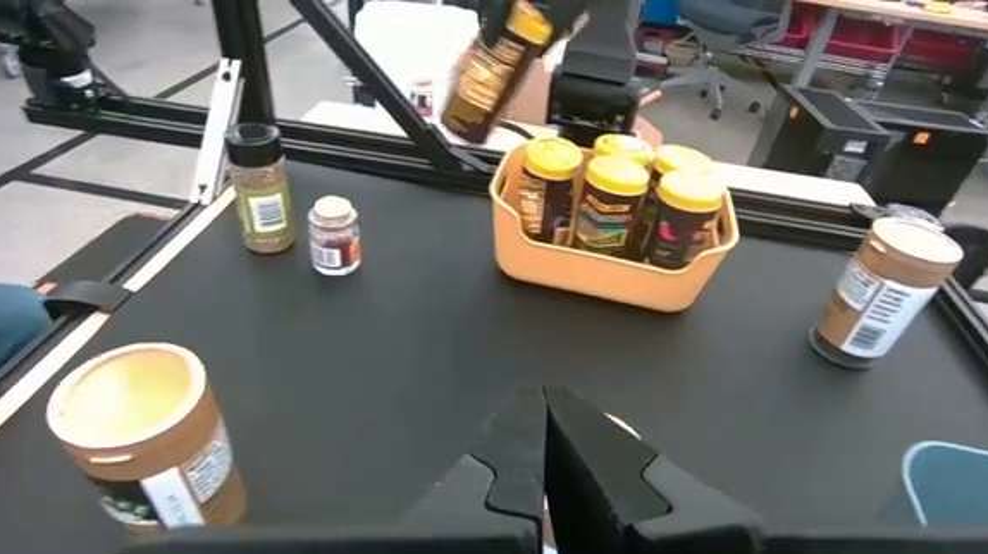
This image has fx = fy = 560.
- Next: overall length of the yellow-lidded spice jar located at [615, 181]. (in centimeters) Leave out the unit.
= 8.0
- How far is the yellow-lidded spice jar located at [615, 181] from the yellow lid located at [553, 155], in centimeters? Leave out the unit.
= 6.4
- What width must the gripper clear to close on the yellow-lidded spice jar located at [615, 181], in centimeters? Leave out the unit.
= 4.6
